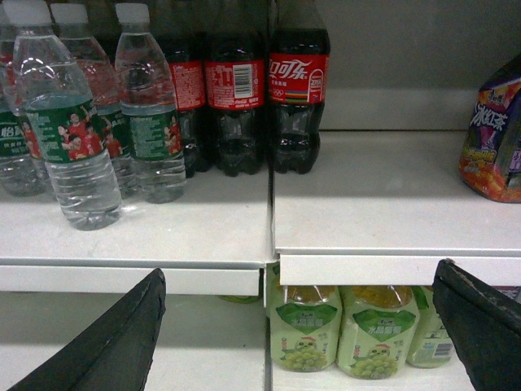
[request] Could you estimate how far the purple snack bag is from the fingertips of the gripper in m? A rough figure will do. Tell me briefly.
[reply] Around 0.39 meters, I'd say.
